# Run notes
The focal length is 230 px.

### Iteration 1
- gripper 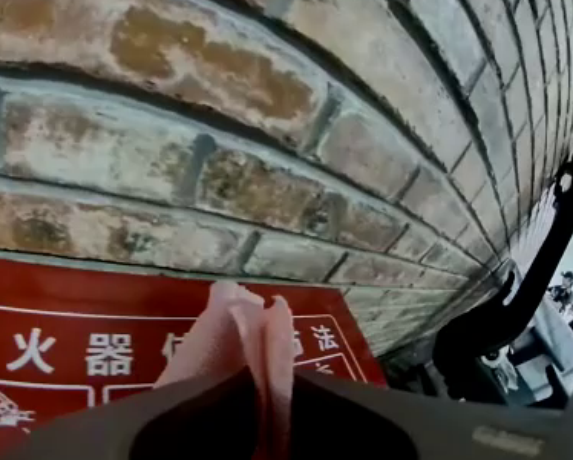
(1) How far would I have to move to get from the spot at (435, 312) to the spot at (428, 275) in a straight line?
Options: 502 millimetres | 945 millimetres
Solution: 502 millimetres
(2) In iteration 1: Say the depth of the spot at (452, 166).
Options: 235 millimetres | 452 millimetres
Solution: 235 millimetres
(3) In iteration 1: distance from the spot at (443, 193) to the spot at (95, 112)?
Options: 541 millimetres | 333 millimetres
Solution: 333 millimetres

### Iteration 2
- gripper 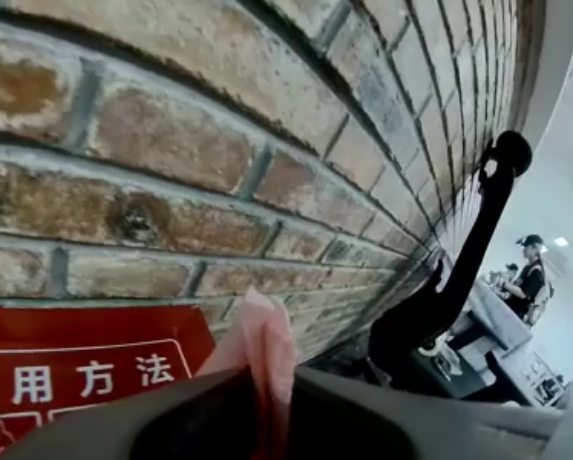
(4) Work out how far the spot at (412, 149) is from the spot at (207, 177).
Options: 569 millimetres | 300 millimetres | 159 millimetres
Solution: 300 millimetres
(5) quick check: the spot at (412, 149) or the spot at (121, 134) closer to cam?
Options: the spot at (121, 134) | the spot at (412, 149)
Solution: the spot at (121, 134)
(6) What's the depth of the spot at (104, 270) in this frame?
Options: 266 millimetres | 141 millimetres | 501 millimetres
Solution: 141 millimetres
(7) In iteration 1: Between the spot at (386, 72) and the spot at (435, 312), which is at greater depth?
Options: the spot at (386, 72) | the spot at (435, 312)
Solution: the spot at (435, 312)
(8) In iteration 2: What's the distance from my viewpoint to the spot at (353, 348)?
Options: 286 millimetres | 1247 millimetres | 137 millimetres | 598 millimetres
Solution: 1247 millimetres
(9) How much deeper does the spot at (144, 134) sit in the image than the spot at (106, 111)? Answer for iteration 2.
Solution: 20 millimetres
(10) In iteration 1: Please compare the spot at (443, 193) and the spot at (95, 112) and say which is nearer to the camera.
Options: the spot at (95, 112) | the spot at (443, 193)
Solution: the spot at (95, 112)
